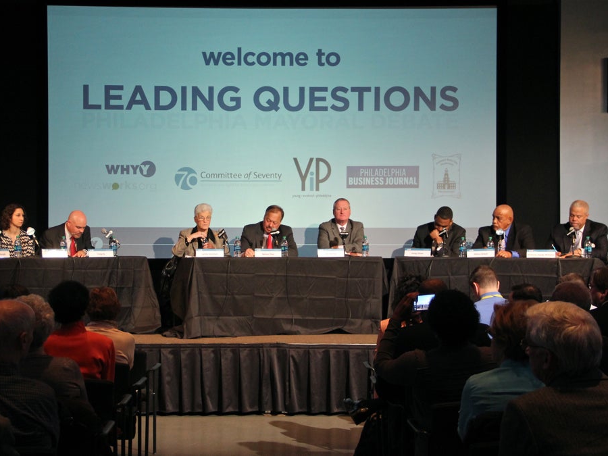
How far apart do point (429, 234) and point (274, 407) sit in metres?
2.12

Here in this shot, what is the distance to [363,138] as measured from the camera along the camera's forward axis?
7.54 metres

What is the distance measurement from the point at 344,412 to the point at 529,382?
3177 mm

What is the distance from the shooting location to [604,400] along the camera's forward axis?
5.70ft

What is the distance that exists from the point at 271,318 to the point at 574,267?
220cm

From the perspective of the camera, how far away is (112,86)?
733 cm

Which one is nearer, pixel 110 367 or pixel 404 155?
pixel 110 367

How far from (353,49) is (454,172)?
150 cm

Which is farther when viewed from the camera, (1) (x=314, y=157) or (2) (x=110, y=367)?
(1) (x=314, y=157)

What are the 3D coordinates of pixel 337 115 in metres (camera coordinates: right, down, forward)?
(0.31, -1.06, 7.51)

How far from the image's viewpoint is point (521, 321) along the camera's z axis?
2.28 metres

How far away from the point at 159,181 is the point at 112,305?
4.01 metres

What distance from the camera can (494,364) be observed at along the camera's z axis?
2632 millimetres

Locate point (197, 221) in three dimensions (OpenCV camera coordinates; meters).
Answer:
(-0.83, -0.05, 6.19)

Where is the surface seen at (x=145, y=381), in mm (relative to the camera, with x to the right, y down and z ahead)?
(-721, 698, 3591)

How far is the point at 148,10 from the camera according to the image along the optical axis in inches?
290

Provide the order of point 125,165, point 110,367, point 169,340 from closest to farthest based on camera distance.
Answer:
point 110,367, point 169,340, point 125,165

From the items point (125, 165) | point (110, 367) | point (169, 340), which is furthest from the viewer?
point (125, 165)

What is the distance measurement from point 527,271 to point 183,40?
12.4 ft

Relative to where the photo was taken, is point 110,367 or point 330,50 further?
point 330,50

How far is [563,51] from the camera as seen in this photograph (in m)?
7.90

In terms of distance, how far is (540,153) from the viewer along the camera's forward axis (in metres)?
7.83

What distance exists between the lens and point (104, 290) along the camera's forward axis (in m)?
3.53
